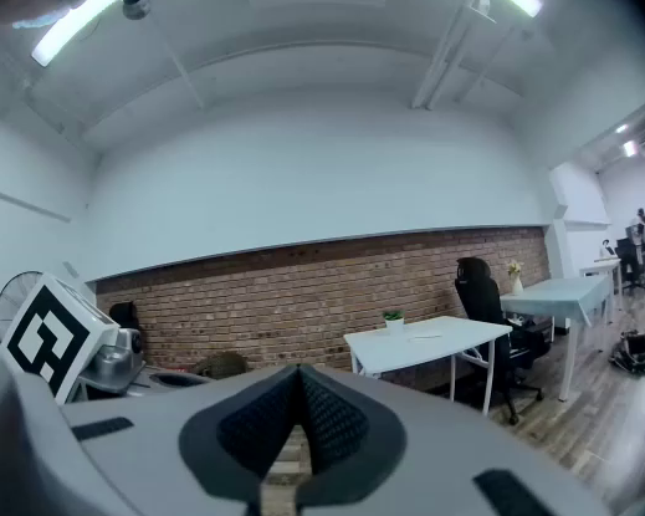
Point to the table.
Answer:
[425, 340]

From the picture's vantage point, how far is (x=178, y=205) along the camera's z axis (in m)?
1.30

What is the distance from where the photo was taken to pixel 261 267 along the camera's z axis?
4.607 ft

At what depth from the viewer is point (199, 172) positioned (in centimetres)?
136.3

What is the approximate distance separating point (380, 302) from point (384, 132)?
1.51m

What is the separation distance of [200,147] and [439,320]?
243.9cm

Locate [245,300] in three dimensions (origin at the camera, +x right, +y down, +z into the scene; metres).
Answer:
(-0.592, 0.324, 1.348)

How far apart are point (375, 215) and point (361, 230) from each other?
17.3 cm

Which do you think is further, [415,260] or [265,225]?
[415,260]

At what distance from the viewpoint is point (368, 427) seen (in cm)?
4.9

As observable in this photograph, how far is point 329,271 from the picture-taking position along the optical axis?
4.711 ft

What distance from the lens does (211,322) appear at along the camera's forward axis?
1.29 meters

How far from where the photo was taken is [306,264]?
143.5 centimetres

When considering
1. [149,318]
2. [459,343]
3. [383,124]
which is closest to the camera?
[459,343]

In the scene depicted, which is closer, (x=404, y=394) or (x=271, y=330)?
(x=404, y=394)

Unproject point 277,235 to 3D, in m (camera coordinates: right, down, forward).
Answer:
(-0.316, -0.163, 1.314)

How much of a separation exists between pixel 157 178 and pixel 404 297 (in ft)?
8.04

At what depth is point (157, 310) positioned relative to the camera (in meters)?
1.26
